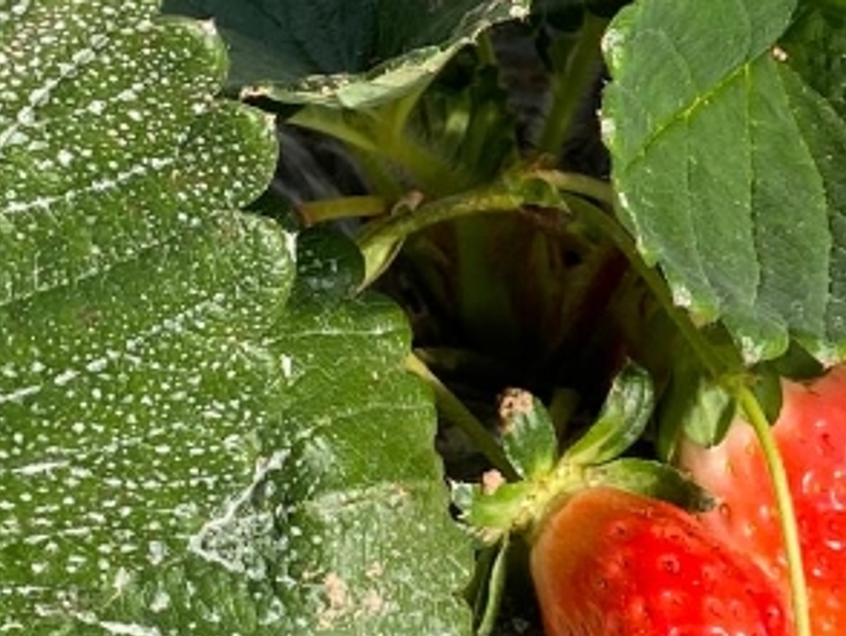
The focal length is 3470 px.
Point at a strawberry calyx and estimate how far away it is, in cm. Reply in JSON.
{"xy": [556, 476], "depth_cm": 45.7}
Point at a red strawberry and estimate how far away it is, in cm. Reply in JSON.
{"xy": [838, 522], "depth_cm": 46.3}
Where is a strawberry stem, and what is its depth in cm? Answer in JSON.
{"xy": [784, 533], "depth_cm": 44.9}
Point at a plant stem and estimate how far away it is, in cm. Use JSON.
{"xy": [758, 427], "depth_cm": 44.4}
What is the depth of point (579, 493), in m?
0.46
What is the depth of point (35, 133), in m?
0.38
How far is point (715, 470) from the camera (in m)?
0.46
